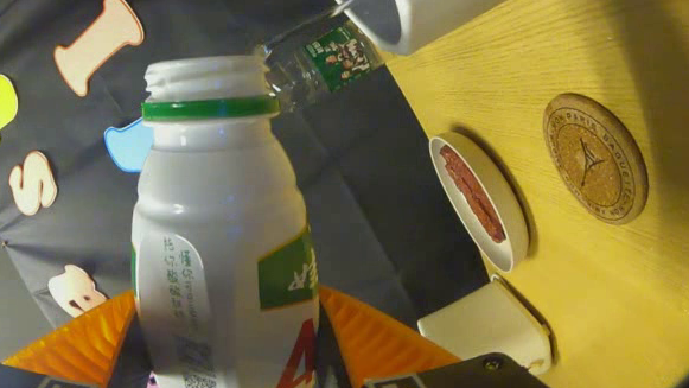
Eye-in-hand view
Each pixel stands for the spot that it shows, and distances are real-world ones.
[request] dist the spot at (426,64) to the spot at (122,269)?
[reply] Best guess: 87.7 cm.
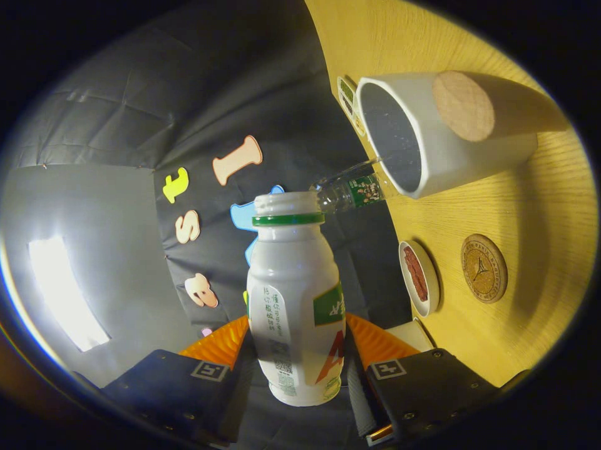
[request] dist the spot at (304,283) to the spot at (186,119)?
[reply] Best guess: 123.2 cm.
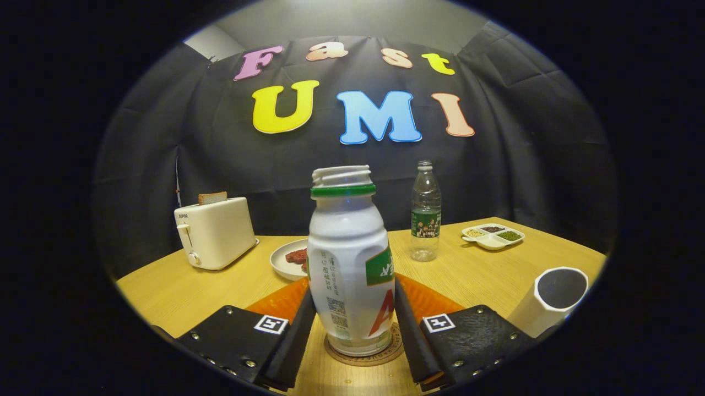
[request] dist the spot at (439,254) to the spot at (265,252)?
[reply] Best guess: 39.3 cm.
